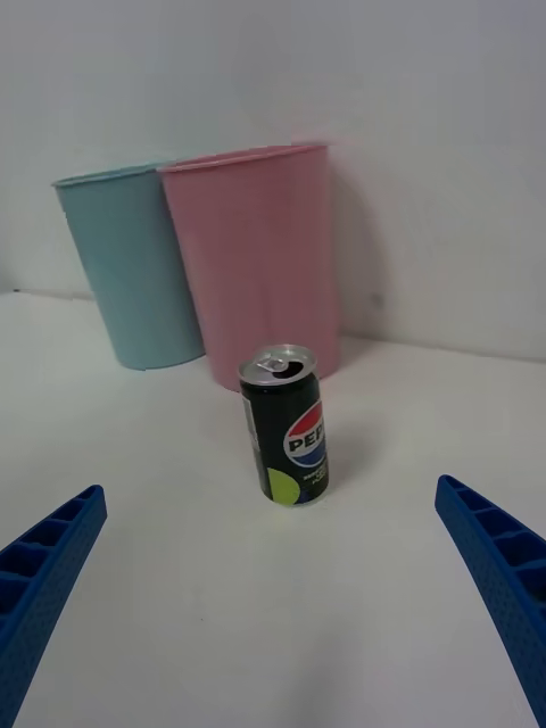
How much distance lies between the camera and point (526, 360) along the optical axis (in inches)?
17.44

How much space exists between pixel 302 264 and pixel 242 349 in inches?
3.95

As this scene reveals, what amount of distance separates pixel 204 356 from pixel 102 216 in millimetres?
198

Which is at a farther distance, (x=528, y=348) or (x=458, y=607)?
(x=528, y=348)

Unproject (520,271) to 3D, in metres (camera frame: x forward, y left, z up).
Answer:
(0.417, -0.237, 0.091)

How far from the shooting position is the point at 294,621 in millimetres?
242

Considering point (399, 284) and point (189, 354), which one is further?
point (189, 354)

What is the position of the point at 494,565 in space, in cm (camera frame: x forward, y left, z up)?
(10.3, -5.3, -4.6)

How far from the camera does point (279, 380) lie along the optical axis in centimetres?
27.4

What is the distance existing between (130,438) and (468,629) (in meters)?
0.313

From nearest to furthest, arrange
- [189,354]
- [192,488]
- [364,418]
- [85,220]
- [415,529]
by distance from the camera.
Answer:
[415,529] < [192,488] < [364,418] < [85,220] < [189,354]

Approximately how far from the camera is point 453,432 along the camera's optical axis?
0.362 m

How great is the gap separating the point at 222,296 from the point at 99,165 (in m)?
0.405

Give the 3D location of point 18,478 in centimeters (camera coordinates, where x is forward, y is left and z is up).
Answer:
(39.2, 22.1, -9.8)

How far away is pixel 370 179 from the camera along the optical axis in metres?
0.453

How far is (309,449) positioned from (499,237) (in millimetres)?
284

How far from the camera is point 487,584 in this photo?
0.107 meters

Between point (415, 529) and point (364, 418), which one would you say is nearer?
point (415, 529)

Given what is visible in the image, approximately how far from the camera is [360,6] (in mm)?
389

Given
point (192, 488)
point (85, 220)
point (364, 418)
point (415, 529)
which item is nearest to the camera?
point (415, 529)

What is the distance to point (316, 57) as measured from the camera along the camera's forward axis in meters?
0.427

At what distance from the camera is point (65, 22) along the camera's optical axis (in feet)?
1.900

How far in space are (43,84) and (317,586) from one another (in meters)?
0.768
